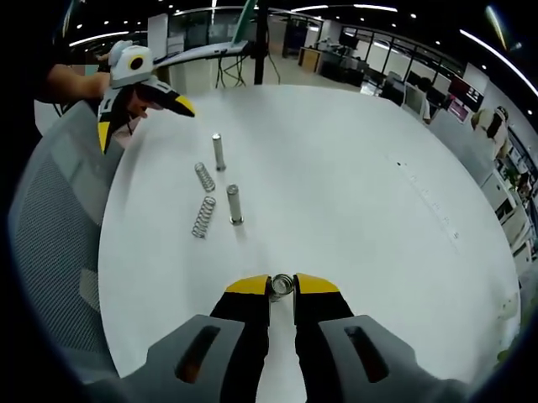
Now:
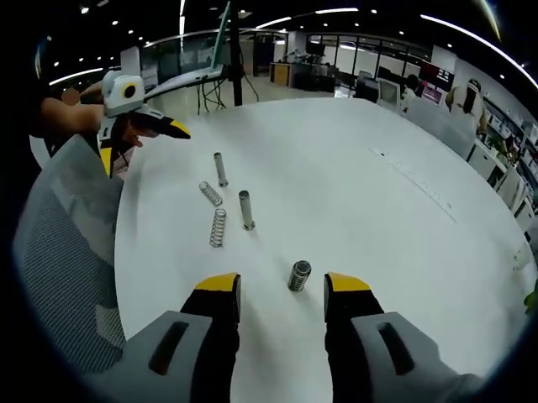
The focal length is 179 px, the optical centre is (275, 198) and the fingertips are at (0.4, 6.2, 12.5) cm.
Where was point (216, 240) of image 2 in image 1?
[199, 230]
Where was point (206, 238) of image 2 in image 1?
[189, 227]
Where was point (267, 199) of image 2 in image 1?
[264, 192]
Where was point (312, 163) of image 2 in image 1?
[322, 159]
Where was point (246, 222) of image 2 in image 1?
[234, 216]
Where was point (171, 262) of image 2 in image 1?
[152, 246]
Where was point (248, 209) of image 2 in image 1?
[236, 204]
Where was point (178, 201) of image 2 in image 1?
[171, 179]
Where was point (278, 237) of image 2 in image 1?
[266, 237]
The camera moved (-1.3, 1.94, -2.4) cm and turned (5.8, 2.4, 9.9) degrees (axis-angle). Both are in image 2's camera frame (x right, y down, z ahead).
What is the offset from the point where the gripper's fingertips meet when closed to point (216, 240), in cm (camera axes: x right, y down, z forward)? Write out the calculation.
In image 1: (199, 230)
Lens distortion: small
Corrected for the turn = (199, 230) rotated by (-5.8, -2.4, -9.9) degrees = (196, 264)
Shift in y = 264 − 240 = 24 px
Pixels from centre = 264 − 198 = 66 px
Depth = (focal length × move down − pixels from centre × move ahead) ÷ shift = (179 × 1.94 − 66 × (-2.4)) ÷ 24 = (347.26 − (-158.4)) ÷ 24 = 505.66 ÷ 24 = 21.1 cm
Right of the camera ≈ -7.4 cm
Down from the camera ≈ 5.1 cm
Offset = (right, down, depth) − fingertips = (-7.4, 5.1, 21.1) − (0.4, 6.2, 12.5) = (-7.8, -1.1, 8.6) cm
Is that point where the fingertips would close? no
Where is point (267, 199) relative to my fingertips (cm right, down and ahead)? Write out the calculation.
In image 1: (264, 192)
Lens distortion: small
Corrected for the turn = (264, 192) rotated by (-5.8, -2.4, -9.9) degrees = (257, 213)
Shift in y = 213 − 199 = 14 px
Pixels from centre = 213 − 198 = 15 px
Depth = (focal length × move down − pixels from centre × move ahead) ÷ shift = (179 × 1.94 − 15 × (-2.4)) ÷ 14 = (347.26 − (-36)) ÷ 14 = 383.26 ÷ 14 = 27.4 cm
Right of the camera = (x − centre x) × depth ÷ focal length = (267 − 275) × 27.4 ÷ 179 = -1.2 cm
Down from the camera = (y − centre y) × depth ÷ focal length = (199 − 198) × 27.4 ÷ 179 = 0.2 cm
Offset = (right, down, depth) − fingertips = (-1.2, 0.2, 27.4) − (0.4, 6.2, 12.5) = (-1.6, -6.0, 14.9) cm
Is that point where the fingertips would close? no
